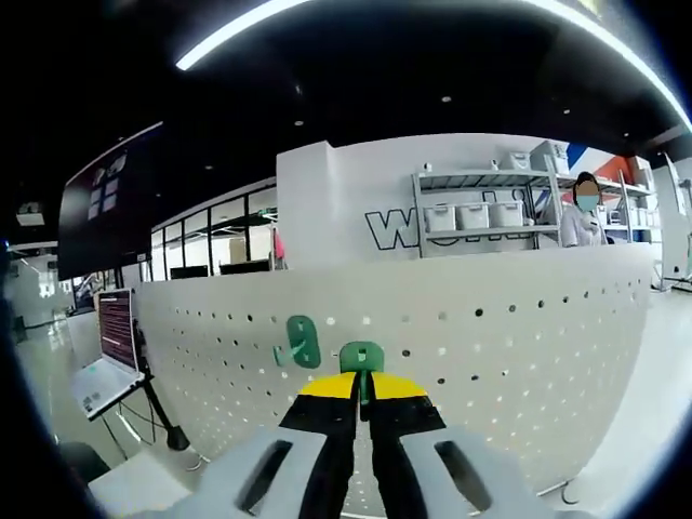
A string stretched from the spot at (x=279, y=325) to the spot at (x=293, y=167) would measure 2.9 meters.
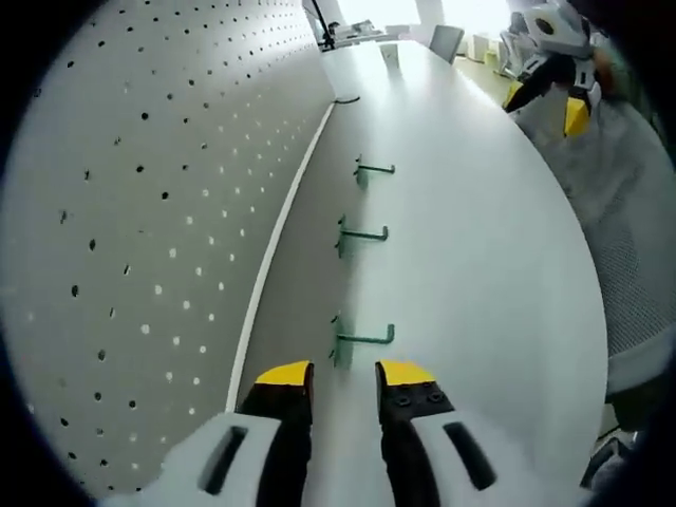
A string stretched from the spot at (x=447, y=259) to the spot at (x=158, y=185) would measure 0.2 meters.
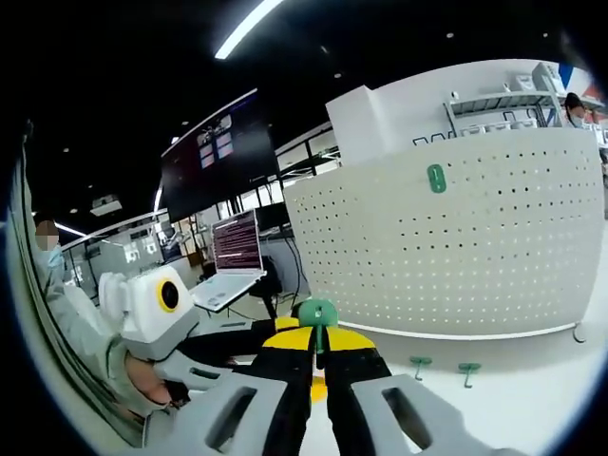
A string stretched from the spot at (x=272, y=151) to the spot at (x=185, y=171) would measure 0.4 meters.
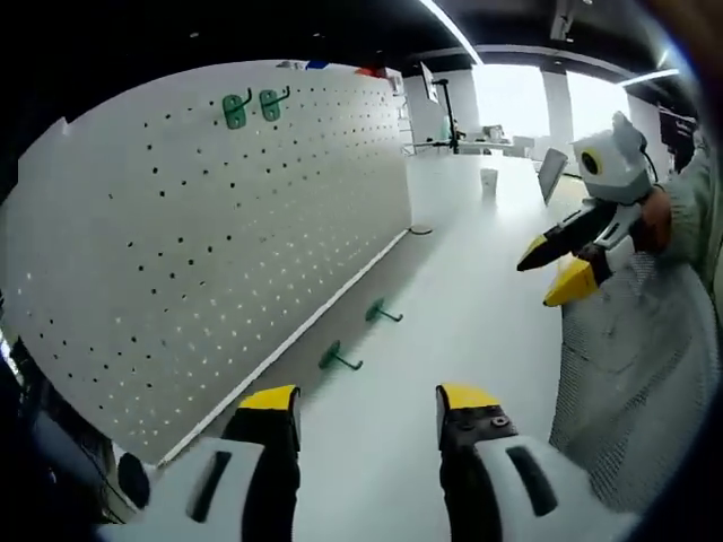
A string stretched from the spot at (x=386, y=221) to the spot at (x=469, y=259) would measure 0.2 meters.
